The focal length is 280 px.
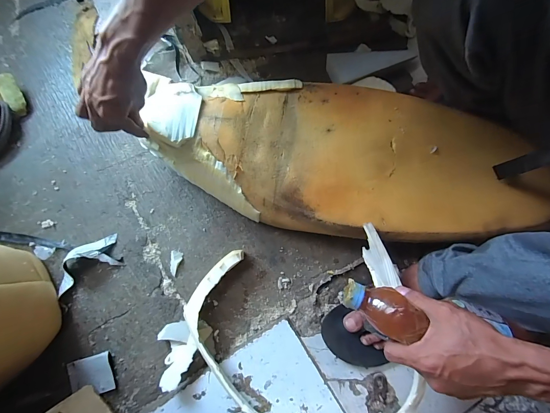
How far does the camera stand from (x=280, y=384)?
0.51m

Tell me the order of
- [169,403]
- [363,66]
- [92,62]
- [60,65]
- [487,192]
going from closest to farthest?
[92,62]
[487,192]
[169,403]
[363,66]
[60,65]

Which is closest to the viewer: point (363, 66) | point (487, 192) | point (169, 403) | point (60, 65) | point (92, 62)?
point (92, 62)

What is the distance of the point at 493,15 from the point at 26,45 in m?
0.90

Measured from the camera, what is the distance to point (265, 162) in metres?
0.51

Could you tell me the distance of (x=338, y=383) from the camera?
1.674 ft

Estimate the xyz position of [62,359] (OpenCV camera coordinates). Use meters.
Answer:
(-0.394, 0.280, 0.539)

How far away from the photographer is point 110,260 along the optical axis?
55.4 centimetres

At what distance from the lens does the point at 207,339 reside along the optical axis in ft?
1.76

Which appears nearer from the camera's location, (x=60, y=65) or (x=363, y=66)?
(x=363, y=66)

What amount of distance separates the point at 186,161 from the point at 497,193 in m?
0.53

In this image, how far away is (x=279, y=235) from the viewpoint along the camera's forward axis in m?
0.57

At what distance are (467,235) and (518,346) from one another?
0.739ft

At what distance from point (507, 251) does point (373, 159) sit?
9.05 inches

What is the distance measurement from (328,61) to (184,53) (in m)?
0.33

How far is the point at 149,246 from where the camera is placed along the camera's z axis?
57.4 cm

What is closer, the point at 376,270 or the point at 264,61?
the point at 376,270

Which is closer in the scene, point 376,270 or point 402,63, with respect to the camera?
point 376,270

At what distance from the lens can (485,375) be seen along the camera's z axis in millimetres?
283

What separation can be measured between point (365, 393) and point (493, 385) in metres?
0.27

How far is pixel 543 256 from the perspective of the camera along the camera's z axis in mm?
307

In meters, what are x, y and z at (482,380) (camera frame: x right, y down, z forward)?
(0.204, 0.170, 0.285)

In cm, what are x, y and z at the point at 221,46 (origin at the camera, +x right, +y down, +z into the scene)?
(-12.7, -38.2, 66.1)
